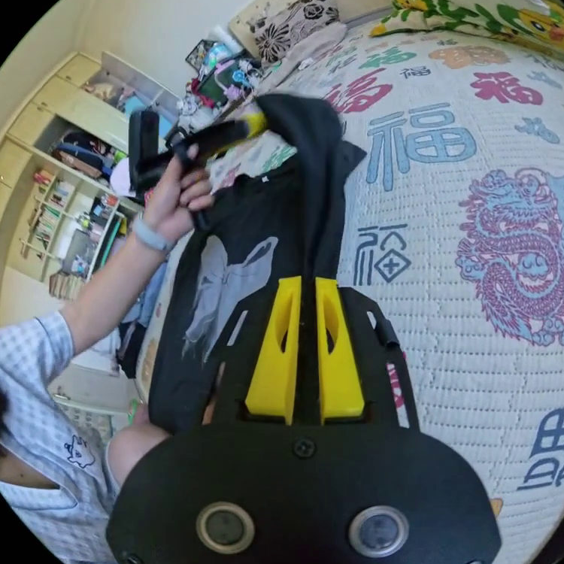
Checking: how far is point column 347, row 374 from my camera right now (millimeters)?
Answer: About 66 millimeters.
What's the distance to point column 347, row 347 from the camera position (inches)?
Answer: About 3.0 inches.
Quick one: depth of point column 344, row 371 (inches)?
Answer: About 2.6 inches.
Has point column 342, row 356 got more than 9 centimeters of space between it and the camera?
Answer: No.
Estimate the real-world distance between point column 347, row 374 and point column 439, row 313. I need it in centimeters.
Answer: About 9.2 centimeters.
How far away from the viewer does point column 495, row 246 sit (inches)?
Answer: About 3.7 inches.
